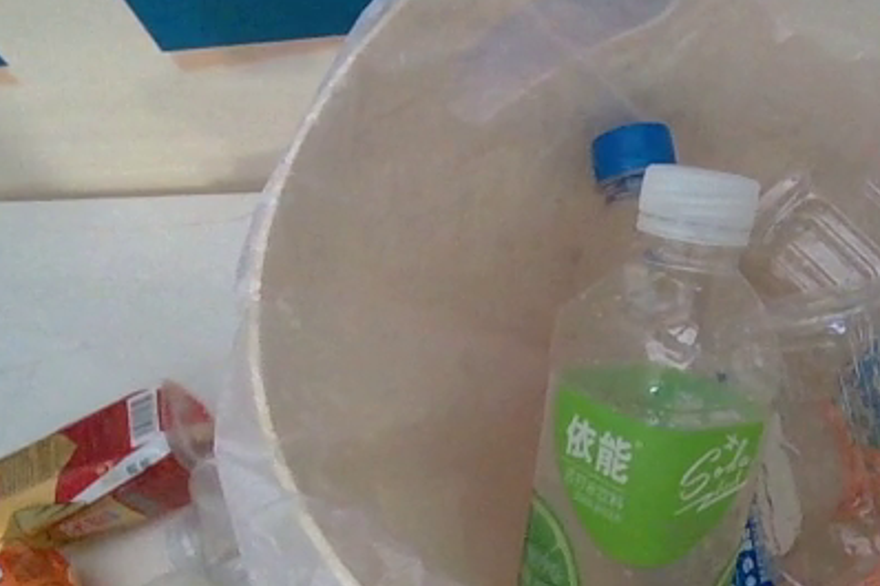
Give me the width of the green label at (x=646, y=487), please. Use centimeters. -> 5.5 centimeters.
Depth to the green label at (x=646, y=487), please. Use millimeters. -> 236 millimeters.
